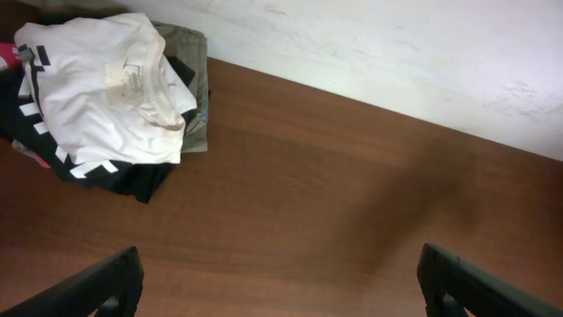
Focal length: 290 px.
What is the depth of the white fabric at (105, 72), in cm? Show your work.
Physical size ≈ 20.5 cm
Edges: (100, 19), (114, 160)
Size in the image = √((114 - 100)² + (160 - 19)²) = 142 px
Distance = focal length · physical size / size in the image = 290 · 20.5 / 142 = 41.9 cm
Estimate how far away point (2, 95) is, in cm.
38.3
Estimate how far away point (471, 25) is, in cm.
47.3
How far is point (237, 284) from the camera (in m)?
0.49
